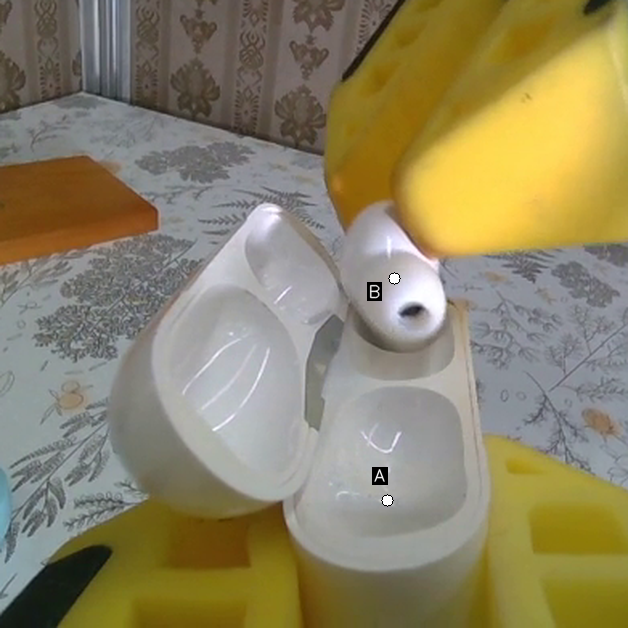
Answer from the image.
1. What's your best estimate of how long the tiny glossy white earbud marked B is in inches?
0.8
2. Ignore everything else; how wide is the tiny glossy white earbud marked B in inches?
0.5
